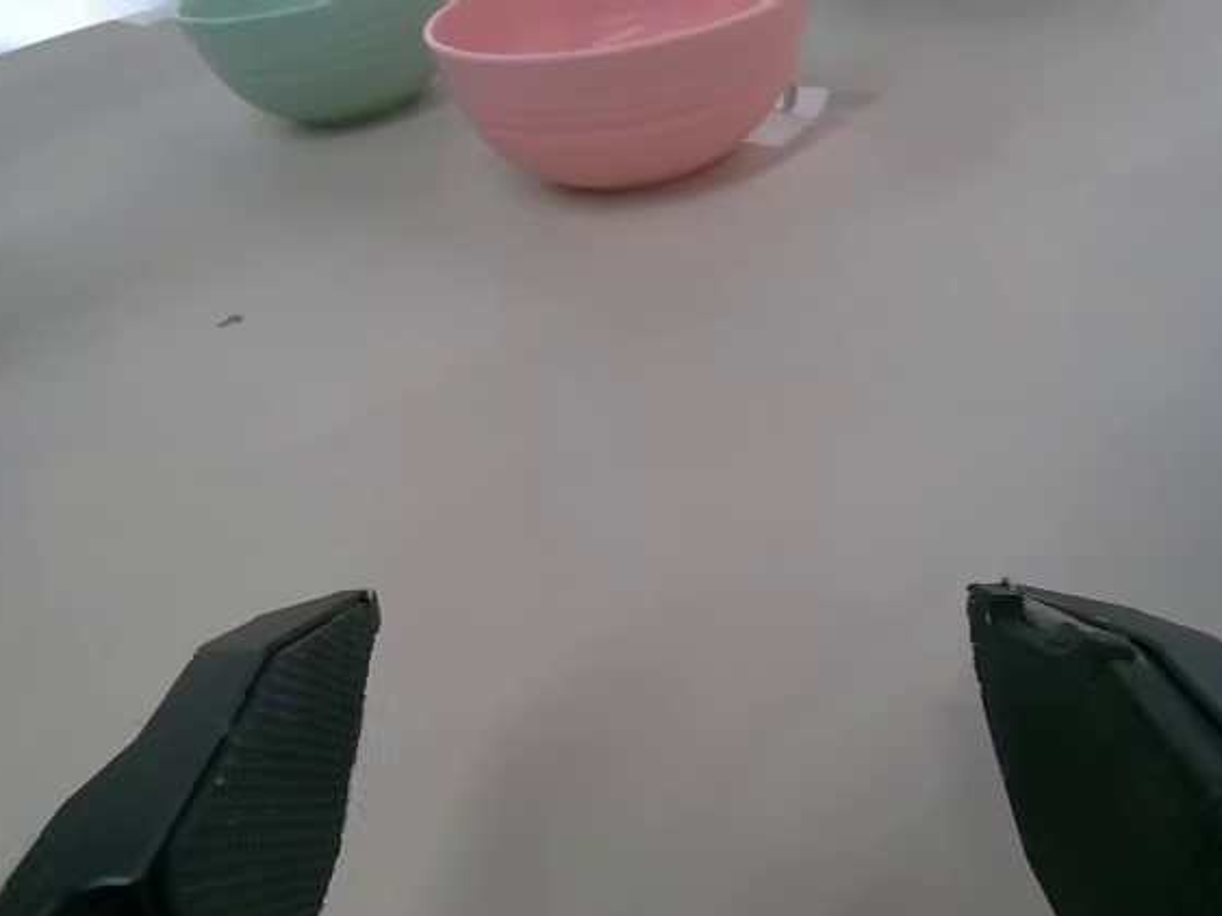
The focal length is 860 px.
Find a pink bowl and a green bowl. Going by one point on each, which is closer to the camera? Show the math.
Pink bowl: at (593, 92), depth ≈ 25.6 cm
Green bowl: at (322, 59), depth ≈ 37.0 cm
Depths: 25.6 < 37.0
Closer to the camera: pink bowl
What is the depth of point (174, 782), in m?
0.061
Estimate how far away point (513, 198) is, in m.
0.325
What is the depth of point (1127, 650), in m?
0.072
